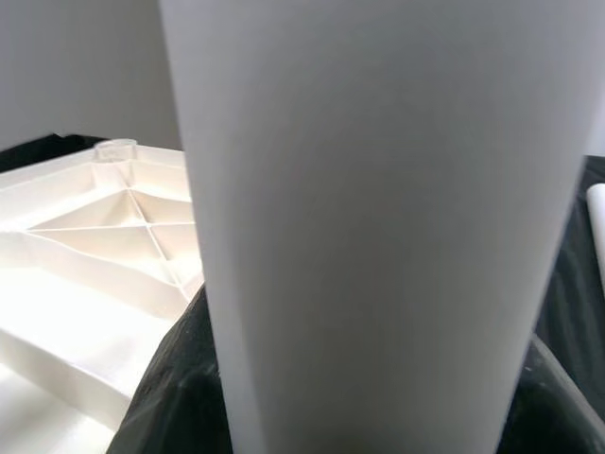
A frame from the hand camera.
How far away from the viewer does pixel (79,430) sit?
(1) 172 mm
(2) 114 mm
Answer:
1
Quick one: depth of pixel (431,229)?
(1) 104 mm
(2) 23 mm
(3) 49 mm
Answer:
3
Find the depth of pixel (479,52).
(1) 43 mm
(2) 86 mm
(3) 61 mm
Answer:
1
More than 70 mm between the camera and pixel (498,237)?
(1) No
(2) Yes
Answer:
1
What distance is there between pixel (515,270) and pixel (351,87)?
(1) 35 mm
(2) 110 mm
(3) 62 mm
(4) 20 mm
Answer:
1
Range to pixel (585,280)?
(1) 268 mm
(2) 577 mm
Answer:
1
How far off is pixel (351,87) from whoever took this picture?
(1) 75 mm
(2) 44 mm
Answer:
2
